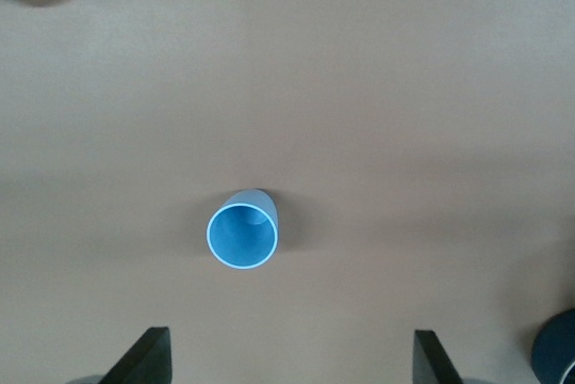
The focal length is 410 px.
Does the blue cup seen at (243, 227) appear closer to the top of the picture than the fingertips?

Yes.

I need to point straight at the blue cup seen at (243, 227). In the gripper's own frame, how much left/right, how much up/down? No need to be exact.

The gripper should go 9 cm left and 4 cm down.

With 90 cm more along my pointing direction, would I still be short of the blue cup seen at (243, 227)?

No.

